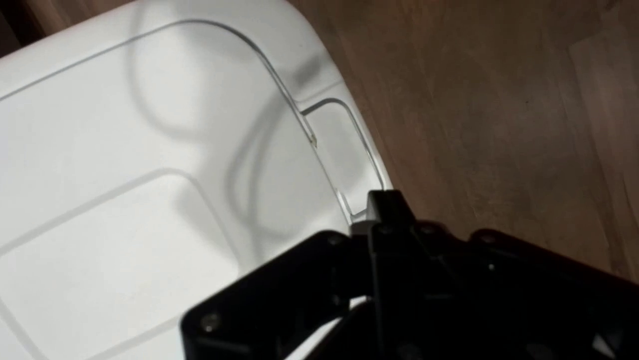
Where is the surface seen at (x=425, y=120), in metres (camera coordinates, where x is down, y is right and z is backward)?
(-0.152, 0.260, -0.914)

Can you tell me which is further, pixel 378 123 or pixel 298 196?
pixel 378 123

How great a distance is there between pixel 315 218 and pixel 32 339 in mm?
223

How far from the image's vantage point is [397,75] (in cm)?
89.0

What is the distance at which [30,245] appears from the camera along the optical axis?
258 millimetres

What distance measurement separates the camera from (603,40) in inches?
36.22

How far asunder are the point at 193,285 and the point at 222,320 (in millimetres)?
210

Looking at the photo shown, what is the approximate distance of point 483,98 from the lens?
916mm

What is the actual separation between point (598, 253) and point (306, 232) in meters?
1.078

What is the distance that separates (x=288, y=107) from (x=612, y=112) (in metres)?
1.042

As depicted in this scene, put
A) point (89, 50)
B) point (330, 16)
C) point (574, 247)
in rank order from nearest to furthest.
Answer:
point (89, 50)
point (330, 16)
point (574, 247)

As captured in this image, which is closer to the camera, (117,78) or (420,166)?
(117,78)

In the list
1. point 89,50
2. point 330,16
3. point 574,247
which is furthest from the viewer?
point 574,247

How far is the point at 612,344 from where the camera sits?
3.48 inches

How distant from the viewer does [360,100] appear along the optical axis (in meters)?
0.893

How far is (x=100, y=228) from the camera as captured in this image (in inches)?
10.35

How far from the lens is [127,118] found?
256mm

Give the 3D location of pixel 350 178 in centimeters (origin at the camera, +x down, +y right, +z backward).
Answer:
(-0.2, 2.3, -28.4)

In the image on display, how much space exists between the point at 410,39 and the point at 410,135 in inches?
9.01

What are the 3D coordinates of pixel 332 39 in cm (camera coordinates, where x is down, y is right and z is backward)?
(-33.4, 2.6, -86.3)

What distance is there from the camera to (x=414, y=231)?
13.0 centimetres

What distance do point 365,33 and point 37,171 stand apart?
765 millimetres

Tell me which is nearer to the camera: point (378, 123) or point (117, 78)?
point (117, 78)
